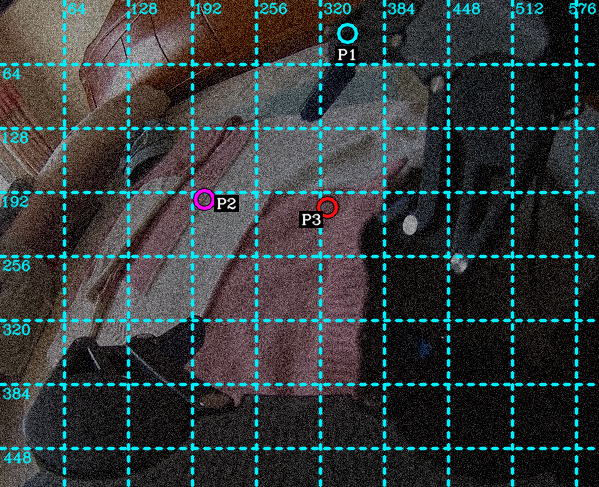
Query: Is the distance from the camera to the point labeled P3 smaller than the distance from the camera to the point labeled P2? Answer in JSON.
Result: {"answer": true}
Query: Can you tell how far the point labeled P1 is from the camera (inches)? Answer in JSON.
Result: {"answer_in": 5.3}
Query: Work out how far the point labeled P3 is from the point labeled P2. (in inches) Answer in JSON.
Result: {"answer_in": 6.6}
